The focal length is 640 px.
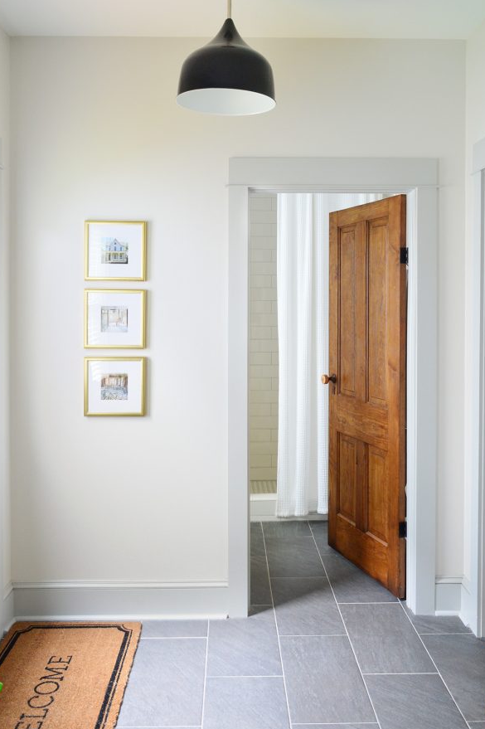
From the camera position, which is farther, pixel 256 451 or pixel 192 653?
pixel 256 451

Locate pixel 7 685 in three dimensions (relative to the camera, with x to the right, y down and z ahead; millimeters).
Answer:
(-930, 1266, 2530)

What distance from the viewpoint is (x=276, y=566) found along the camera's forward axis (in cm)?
374

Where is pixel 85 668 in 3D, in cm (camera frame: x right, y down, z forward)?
(-65, 126, 266)

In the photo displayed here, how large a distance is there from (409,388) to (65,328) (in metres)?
1.72

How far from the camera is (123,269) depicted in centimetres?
305

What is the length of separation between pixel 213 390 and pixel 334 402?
41.1 inches

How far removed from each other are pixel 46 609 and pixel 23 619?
121 mm

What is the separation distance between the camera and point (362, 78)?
9.96 ft

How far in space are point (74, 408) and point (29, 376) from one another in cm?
27

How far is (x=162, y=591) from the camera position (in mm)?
3128

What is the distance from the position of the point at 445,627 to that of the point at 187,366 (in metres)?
1.74

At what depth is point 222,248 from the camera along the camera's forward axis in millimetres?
3063

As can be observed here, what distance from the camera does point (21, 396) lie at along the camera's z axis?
3.08 meters

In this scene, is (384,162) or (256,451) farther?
(256,451)

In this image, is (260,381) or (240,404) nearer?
(240,404)

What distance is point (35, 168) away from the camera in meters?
3.01

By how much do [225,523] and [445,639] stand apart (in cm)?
113

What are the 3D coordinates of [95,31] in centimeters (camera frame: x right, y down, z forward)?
(-68, -155, 292)

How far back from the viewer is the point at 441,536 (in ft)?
10.4

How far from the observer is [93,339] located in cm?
307
